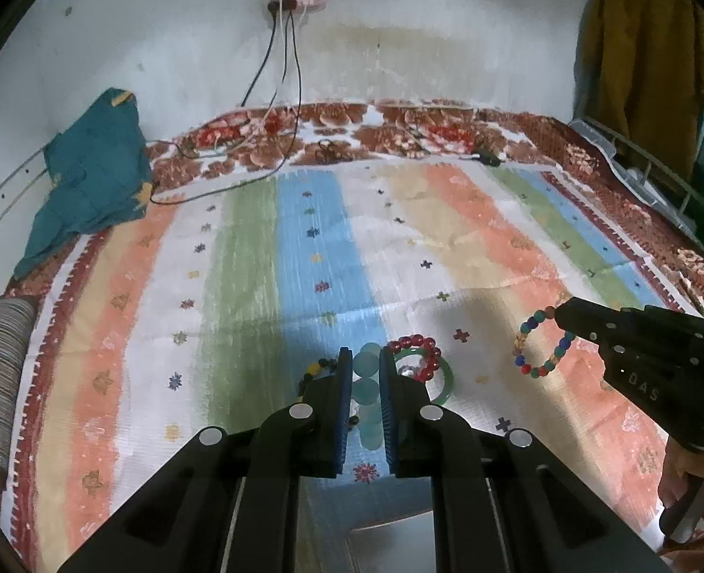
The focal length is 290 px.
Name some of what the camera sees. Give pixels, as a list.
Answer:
- pale aqua bead bracelet (367, 390)
- wire rack (644, 168)

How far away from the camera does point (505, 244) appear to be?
433 millimetres

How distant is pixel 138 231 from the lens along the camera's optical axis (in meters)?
0.466

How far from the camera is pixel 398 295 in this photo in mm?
358

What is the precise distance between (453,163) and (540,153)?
399 millimetres

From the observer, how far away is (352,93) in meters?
0.771

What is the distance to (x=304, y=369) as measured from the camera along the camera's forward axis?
294mm

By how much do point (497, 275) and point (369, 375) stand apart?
1.081 feet

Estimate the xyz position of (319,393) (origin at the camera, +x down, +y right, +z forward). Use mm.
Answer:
(35, -11, 92)

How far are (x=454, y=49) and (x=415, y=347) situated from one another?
0.959 meters

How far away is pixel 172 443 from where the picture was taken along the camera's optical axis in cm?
22.1

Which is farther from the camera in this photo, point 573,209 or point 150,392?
point 573,209

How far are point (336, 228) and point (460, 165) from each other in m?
0.402

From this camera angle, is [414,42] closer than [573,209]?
No

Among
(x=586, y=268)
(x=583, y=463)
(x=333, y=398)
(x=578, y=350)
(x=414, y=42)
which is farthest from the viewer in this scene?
(x=414, y=42)

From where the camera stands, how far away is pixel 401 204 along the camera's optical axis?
1.675 feet

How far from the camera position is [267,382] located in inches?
11.09

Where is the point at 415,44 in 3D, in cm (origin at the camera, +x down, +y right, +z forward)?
(-75.8, 19.0, 66.4)
